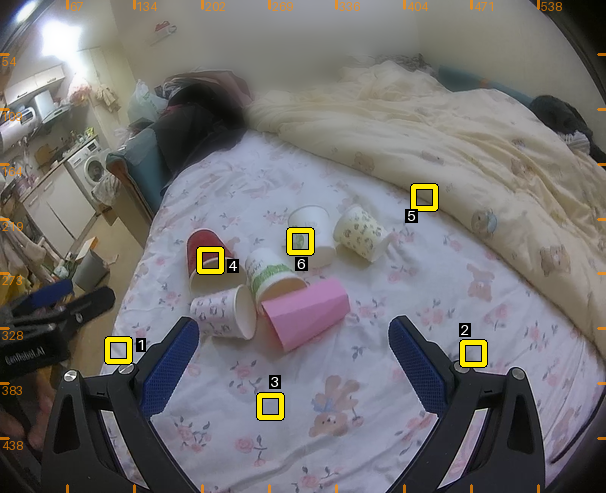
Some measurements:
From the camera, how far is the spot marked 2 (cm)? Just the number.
20.3

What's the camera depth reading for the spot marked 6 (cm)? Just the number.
34.4

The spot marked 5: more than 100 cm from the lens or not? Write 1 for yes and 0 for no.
0

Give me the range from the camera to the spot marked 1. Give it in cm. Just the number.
28.2

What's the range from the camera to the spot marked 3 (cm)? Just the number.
22.9

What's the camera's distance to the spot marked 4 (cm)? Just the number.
29.2

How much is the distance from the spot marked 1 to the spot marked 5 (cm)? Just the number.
60.8

